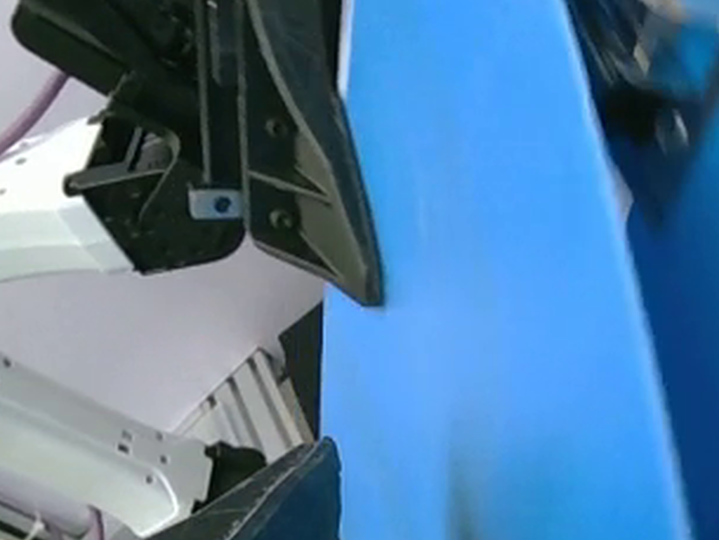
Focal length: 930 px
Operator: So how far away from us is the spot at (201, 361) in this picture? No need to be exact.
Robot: 101 cm.
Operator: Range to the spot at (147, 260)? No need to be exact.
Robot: 45 cm.
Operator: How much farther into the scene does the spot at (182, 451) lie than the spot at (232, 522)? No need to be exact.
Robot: 55 cm.
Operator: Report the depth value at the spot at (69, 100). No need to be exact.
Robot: 86 cm.
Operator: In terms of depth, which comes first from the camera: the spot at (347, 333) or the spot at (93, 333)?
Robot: The spot at (347, 333).
